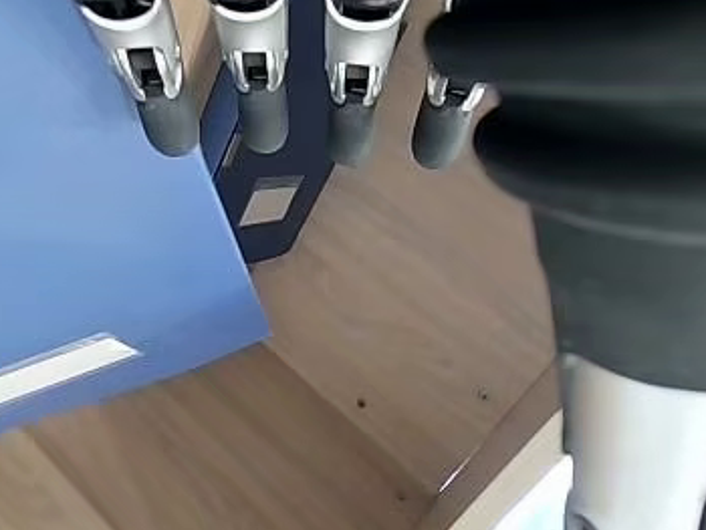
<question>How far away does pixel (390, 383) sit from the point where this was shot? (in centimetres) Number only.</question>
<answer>67.1</answer>
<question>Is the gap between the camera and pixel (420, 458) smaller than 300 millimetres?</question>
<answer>no</answer>
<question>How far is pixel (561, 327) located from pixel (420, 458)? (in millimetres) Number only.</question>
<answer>641</answer>
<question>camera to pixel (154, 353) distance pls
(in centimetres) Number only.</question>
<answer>37.2</answer>
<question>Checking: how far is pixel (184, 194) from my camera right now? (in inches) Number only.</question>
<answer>8.5</answer>
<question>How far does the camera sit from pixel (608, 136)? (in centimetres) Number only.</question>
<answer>5.7</answer>
